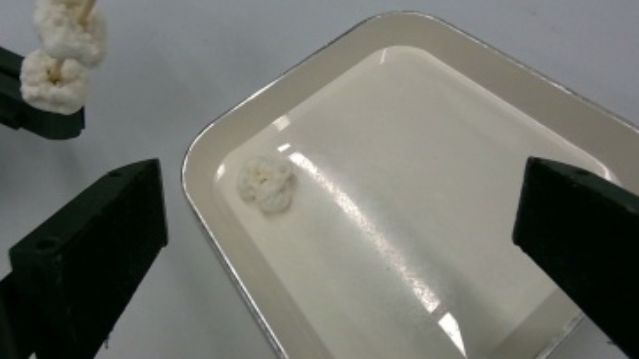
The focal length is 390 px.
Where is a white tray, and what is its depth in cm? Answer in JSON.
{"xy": [383, 273], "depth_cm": 14.6}
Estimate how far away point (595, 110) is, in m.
0.15
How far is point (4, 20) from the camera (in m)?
0.32
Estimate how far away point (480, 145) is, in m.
0.17
